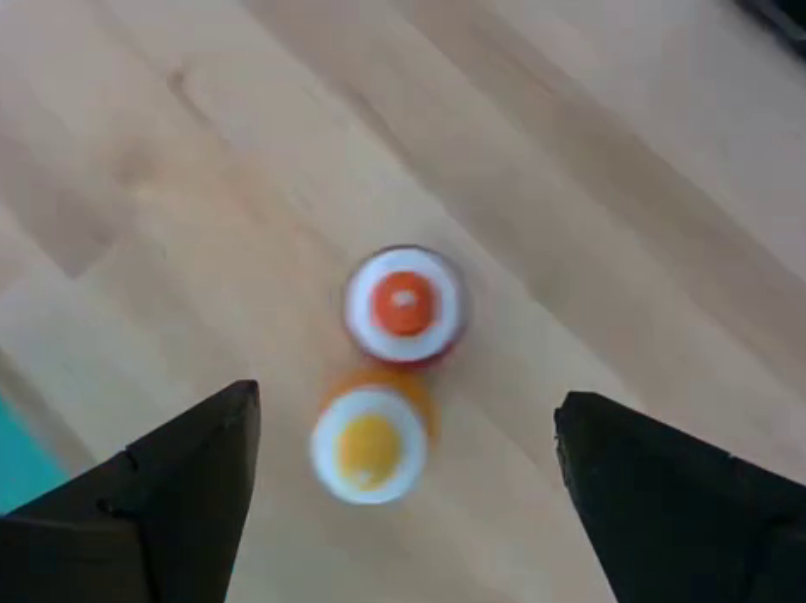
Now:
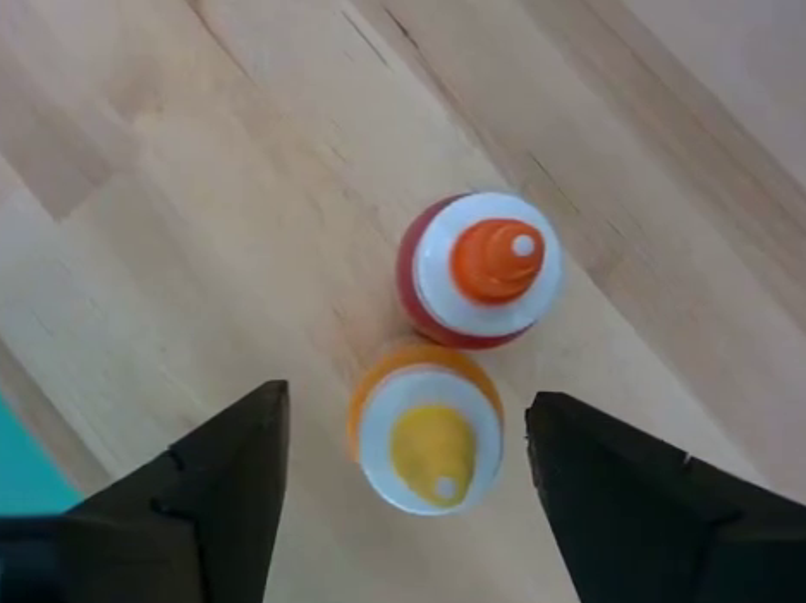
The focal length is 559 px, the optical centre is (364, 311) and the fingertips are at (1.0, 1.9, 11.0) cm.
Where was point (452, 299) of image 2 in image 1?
[376, 334]
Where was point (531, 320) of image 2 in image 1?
[443, 344]
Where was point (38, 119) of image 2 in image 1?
[51, 194]
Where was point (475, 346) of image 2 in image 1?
[406, 367]
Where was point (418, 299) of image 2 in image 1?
[353, 335]
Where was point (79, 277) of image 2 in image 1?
[95, 326]
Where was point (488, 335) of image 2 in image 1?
[409, 359]
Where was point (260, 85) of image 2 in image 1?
[237, 150]
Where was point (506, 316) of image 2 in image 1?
[420, 343]
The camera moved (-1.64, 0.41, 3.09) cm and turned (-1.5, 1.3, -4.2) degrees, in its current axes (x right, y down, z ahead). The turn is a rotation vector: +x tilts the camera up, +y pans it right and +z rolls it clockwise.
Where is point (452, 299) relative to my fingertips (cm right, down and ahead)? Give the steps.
Same point in image 1: (376, 334)
Lens distortion: small
With the camera's turn undone = (376, 334) rotated by (1.5, -1.3, 4.2) degrees = (362, 320)
Disparity in x = 362 - 452 = -90 px
Pixels from centre = 362 - 364 = -2 px
Depth = (focal length * move right - pixels from centre * move ahead) / disparity = (559 * (-1.64) - (-2) * 3.09) / (-90) = (-916.76 - (-6.18)) / (-90) = -910.58 / (-90) = 10.1 cm
Right of the camera = (x - centre x) * depth / focal length = (452 - 364) * 10.1 / 559 = 1.6 cm
Down from the camera = (y - centre y) * depth / focal length = (299 - 311) * 10.1 / 559 = -0.2 cm
From the fingertips = (right, down, depth) - fingertips = (1.6, -0.2, 10.1) - (1.0, 1.9, 11.0) = (0.6, -2.1, -0.9) cm
Between the fingers? no
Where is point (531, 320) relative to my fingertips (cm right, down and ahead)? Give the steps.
Same point in image 1: (443, 344)
Lens distortion: small
With the camera's turn undone = (443, 344) rotated by (1.5, -1.3, 4.2) degrees = (428, 334)
Disparity in x = 428 - 531 = -103 px
Pixels from centre = 428 - 364 = 64 px
Depth = (focal length * move right - pixels from centre * move ahead) / disparity = (559 * (-1.64) - 64 * 3.09) / (-103) = (-916.76 - 197.76) / (-103) = -1114.52 / (-103) = 10.8 cm
Right of the camera = (x - centre x) * depth / focal length = (531 - 364) * 10.8 / 559 = 3.2 cm
Down from the camera = (y - centre y) * depth / focal length = (320 - 311) * 10.8 / 559 = 0.2 cm
From the fingertips = (right, down, depth) - fingertips = (3.2, 0.2, 10.8) - (1.0, 1.9, 11.0) = (2.2, -1.7, -0.2) cm
Between the fingers? maybe
